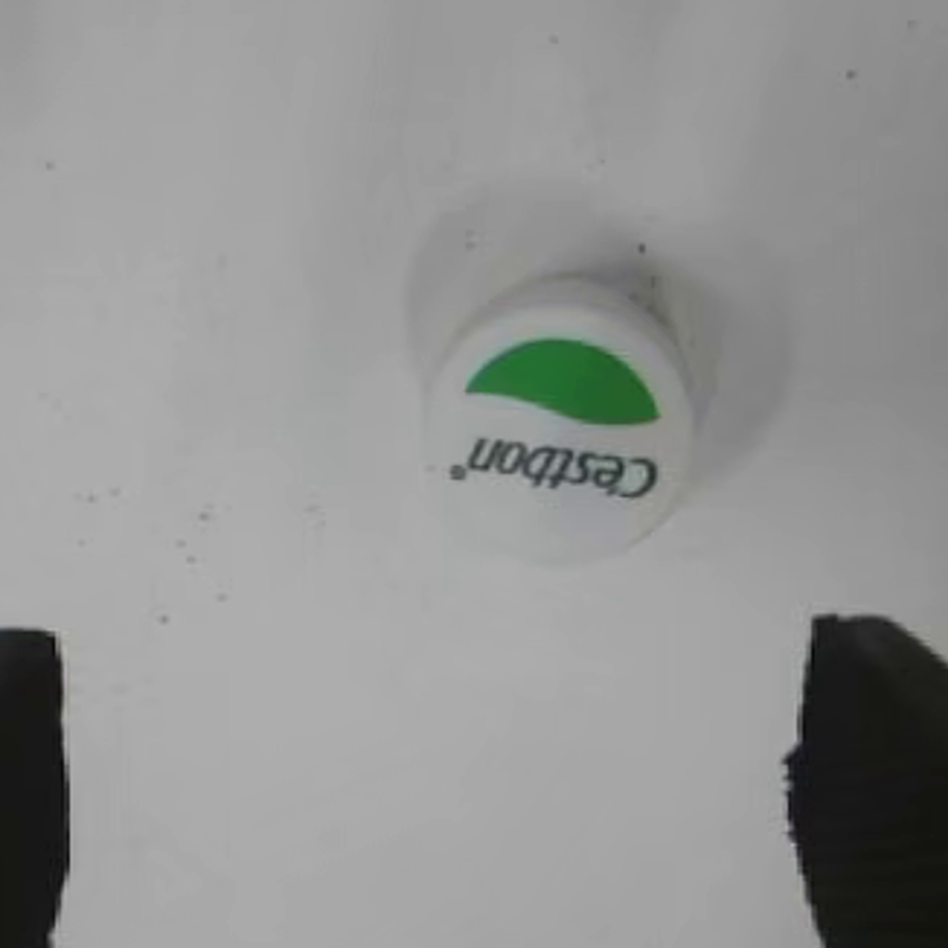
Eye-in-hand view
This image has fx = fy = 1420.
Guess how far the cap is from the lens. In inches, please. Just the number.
6.2
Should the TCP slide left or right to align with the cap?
right
